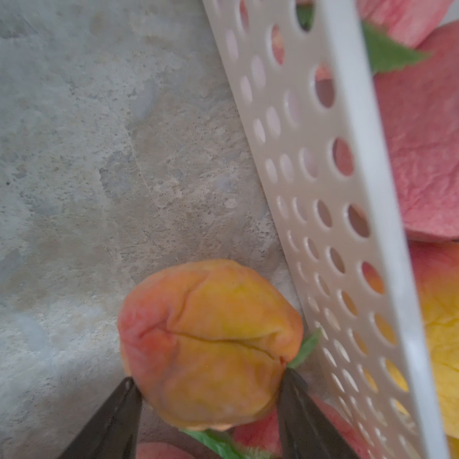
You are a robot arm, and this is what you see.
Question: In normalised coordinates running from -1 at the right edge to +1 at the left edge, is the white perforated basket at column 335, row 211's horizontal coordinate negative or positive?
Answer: Negative.

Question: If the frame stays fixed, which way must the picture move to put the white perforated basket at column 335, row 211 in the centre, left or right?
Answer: Left.

